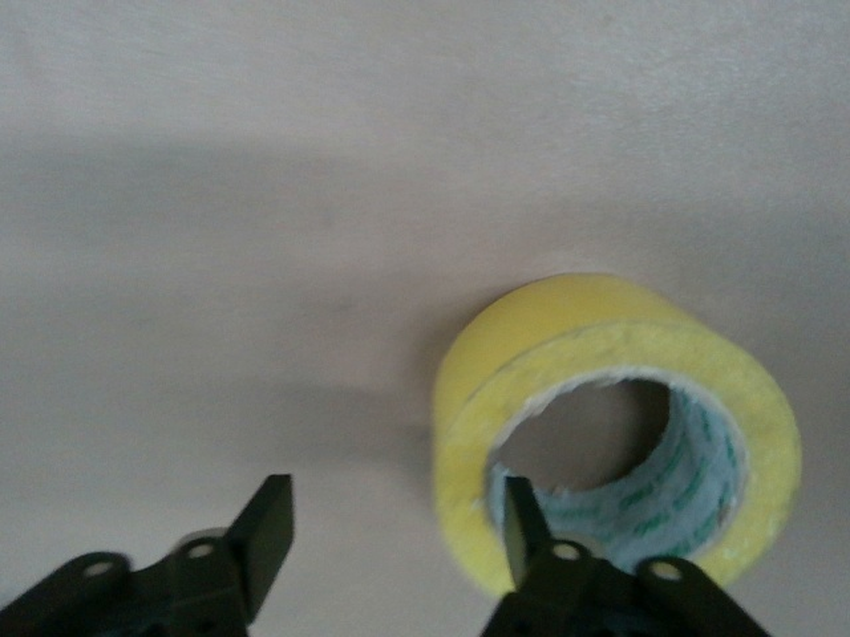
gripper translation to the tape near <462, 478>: 0.8 inches to the right / 0.8 inches up / 0.8 inches back
